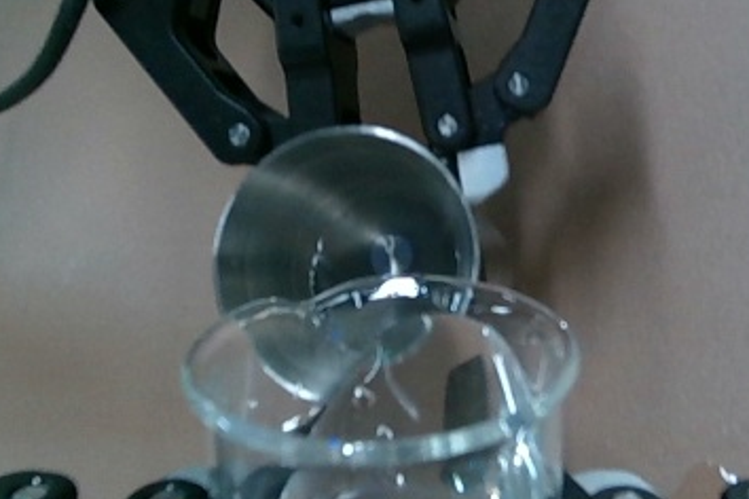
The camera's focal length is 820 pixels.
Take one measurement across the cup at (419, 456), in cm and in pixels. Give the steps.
Real size ≈ 4.9 cm
Endpoints: (216, 456), (559, 456)
Size in the image = 559 - 216 = 343 px
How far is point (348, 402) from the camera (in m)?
0.14
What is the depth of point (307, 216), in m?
0.17
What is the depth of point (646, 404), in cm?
23.9
